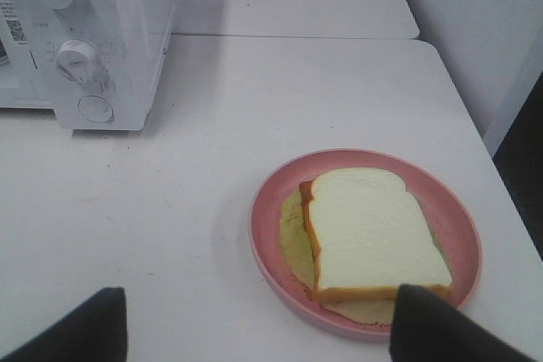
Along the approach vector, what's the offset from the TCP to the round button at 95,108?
about 399 mm
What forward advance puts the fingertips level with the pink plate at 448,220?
about 305 mm
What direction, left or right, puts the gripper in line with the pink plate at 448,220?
right
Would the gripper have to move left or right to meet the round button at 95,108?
left
